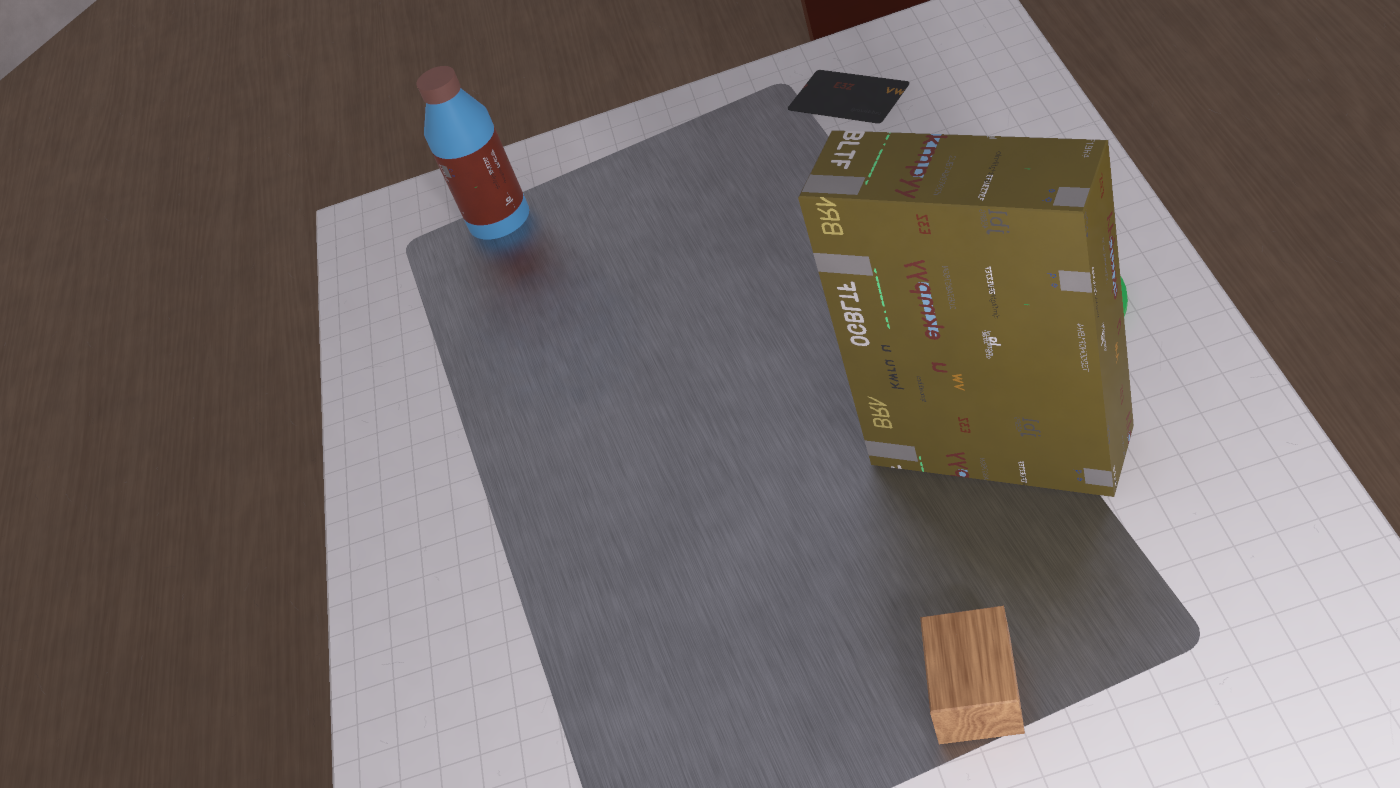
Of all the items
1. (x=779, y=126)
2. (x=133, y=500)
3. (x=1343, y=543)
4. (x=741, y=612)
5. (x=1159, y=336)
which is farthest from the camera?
(x=133, y=500)

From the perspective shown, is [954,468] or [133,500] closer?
[954,468]

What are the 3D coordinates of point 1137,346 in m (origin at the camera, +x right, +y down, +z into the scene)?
(0.278, -0.030, 0.988)

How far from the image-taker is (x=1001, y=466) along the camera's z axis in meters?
0.928

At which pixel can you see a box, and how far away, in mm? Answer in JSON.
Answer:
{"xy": [977, 303], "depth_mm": 832}

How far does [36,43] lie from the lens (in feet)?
10.255

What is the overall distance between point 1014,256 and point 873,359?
0.129m

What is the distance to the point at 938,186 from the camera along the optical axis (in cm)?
79.9

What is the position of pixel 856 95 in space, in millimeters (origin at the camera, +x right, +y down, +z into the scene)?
(125, -239, 1245)

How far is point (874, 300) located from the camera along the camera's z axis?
0.861 meters

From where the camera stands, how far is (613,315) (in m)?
1.138

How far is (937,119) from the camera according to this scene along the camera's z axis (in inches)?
47.20

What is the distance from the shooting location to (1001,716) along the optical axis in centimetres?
80.9

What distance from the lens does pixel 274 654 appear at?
6.071 feet

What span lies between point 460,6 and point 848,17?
799 millimetres

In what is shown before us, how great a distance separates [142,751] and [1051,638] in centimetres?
129.3

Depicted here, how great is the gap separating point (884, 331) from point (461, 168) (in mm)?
445

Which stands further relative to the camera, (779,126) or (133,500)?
(133,500)

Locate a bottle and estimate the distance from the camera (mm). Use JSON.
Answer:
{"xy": [471, 156], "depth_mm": 1183}
